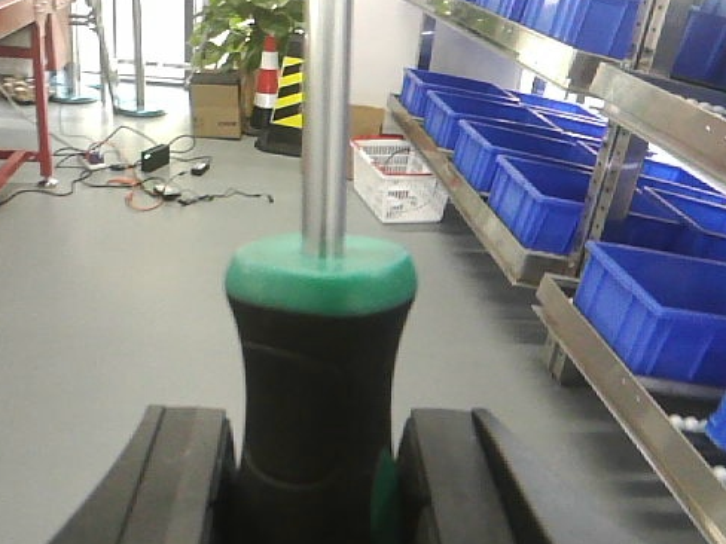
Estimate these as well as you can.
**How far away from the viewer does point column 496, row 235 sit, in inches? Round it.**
The camera is 86 inches from point column 496, row 235.

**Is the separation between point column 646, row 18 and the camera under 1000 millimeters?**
nope

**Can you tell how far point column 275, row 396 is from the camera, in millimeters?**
96 millimeters from the camera.

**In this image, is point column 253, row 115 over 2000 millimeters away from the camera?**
yep

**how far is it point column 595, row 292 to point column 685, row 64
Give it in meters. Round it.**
Straight line: 0.66 meters.

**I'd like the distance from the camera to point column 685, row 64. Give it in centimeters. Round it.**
Point column 685, row 64 sits about 190 centimeters away.

